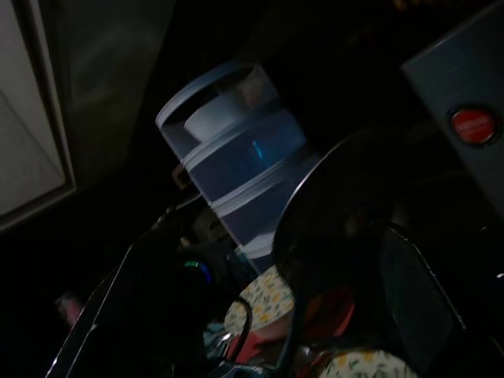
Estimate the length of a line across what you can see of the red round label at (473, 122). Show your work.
Physical size ≈ 3.2 cm
Edge pixels: (473, 109), (473, 143)
Apparent size = 143 - 109 = 34 px
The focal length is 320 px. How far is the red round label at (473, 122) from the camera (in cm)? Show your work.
Depth = focal length · physical size / apparent size = 320 · 3.2 / 34 = 30.1 cm
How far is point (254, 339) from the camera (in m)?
0.396
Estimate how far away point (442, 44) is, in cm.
27.8
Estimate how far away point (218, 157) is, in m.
0.571
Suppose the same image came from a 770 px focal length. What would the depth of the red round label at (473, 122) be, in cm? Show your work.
Depth = focal length · physical size / apparent size = 770 · 3.2 / 34 = 72.5 cm
